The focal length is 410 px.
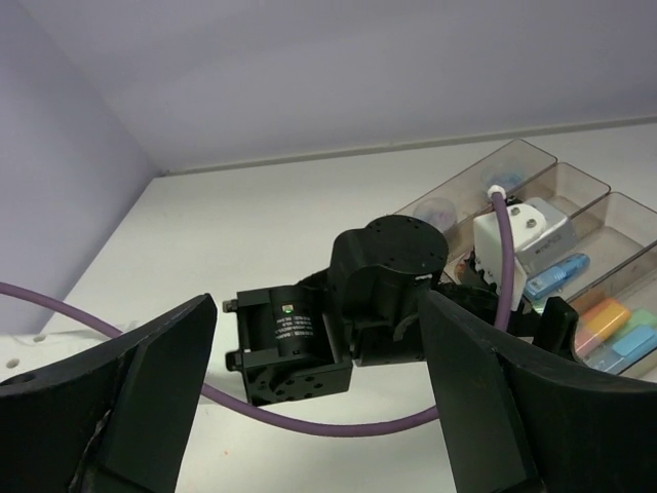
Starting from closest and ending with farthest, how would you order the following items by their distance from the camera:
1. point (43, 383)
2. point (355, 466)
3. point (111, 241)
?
1. point (43, 383)
2. point (355, 466)
3. point (111, 241)

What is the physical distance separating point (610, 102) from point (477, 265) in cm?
49.3

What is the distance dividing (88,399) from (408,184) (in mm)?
646

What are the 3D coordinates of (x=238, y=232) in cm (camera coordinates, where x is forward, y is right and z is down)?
(75.2, -17.0, -3.1)

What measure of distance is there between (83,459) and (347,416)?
0.431 m

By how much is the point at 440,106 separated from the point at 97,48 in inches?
27.09

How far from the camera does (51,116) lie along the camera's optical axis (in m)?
0.832

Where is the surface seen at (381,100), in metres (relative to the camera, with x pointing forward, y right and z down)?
(0.727, 0.091, -0.268)

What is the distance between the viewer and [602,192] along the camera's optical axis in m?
0.486

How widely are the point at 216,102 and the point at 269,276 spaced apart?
418mm

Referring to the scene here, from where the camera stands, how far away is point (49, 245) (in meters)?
0.829

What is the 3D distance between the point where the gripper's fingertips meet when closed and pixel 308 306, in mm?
125

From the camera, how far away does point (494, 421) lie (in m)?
0.082

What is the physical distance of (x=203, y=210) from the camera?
841mm

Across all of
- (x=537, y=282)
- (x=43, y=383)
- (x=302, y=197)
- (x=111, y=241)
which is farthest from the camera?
(x=111, y=241)

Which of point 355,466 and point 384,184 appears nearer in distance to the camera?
point 355,466

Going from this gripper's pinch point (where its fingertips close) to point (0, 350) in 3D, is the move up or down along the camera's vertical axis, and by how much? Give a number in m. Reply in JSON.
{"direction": "down", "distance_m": 0.045}

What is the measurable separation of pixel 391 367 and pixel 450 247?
0.561ft

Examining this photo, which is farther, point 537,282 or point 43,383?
point 537,282

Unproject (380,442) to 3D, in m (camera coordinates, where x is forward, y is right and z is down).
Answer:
(0.438, 0.054, 0.209)

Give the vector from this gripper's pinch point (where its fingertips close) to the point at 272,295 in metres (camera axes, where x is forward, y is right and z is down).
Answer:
(0.127, -0.034, 0.012)

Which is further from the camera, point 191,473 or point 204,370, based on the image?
point 191,473

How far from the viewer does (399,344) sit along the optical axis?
11.01 inches

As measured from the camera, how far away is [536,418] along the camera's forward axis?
0.215ft

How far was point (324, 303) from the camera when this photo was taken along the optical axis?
277mm

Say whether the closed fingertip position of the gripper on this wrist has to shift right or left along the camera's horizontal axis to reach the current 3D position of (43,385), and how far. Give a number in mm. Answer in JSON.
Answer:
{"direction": "left", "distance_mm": 43}

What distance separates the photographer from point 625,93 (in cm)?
60.5
